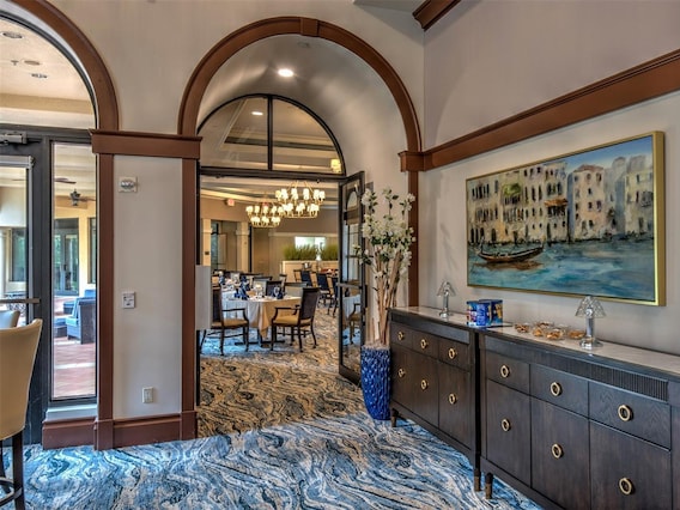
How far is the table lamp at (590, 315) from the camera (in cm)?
262.9
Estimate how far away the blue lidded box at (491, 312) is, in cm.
336.0
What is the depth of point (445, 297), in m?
3.975
